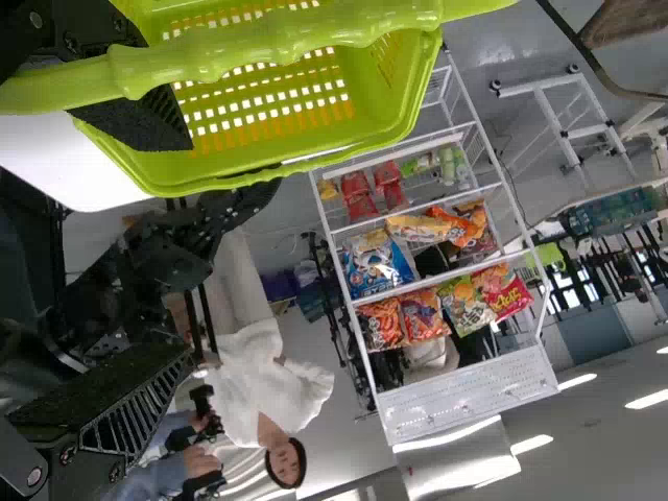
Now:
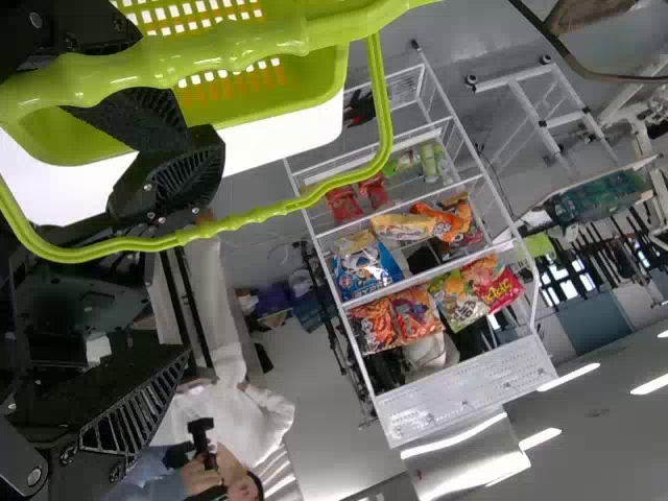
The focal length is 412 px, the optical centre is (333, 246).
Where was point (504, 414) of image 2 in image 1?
[498, 418]
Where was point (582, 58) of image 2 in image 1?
[610, 70]
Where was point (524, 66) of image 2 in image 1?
[550, 74]
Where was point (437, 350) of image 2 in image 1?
[438, 350]
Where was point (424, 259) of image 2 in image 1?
[432, 259]
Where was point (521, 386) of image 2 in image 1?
[522, 395]
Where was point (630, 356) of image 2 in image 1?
[628, 370]
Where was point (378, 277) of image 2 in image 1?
[388, 276]
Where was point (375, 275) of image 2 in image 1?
[385, 274]
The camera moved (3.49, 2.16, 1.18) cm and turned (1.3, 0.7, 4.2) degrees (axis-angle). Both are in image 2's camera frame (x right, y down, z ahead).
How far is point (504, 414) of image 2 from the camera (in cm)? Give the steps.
Same point in image 1: (498, 418)
Lens distortion: small
Corrected for the turn = (498, 418) rotated by (-1.3, -0.7, -4.2) degrees = (506, 416)
Disparity in x = 506 - 504 = 2 px, too small to triangulate
Depth by eye ≈ 351.9 cm
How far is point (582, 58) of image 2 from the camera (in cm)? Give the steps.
Same point in image 1: (610, 70)
Lens distortion: small
Corrected for the turn = (610, 70) rotated by (-1.3, -0.7, -4.2) degrees = (587, 63)
Disparity in x = 587 - 582 = 5 px, too small to triangulate
Depth by eye ≈ 234.8 cm
